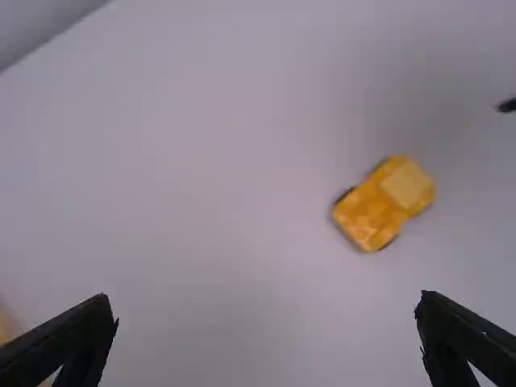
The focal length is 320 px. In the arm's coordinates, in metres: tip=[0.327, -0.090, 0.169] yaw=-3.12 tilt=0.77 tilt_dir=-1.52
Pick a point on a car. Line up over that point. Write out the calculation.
Car: pixel (379, 205)
Spot straight below the gripper: (273, 302)
Gap right in the image ≈ 0.099 m
Gap up in the image ≈ 0.084 m
Image right, in the arm's axes = (cos(yaw), sin(yaw)) = (cos(-3.12), sin(-3.12)) = (-1.000, -0.022)
Image up, in the arm's axes = (-sin(yaw), cos(yaw)) = (0.022, -1.000)
Move = gap right · image right + gap up · image up = 0.099 · (-1.000, -0.022) + 0.084 · (0.022, -1.000) = (-0.097, -0.086) m
Target = tip + move = (0.327, -0.090) + (-0.097, -0.086) = (0.230, -0.176) m
Length of the move = √((-0.097)² + (-0.086)²) = 0.130 m
Lined up to begin with (within 0.02 m)? 0.130 ≥ 0.02, so no
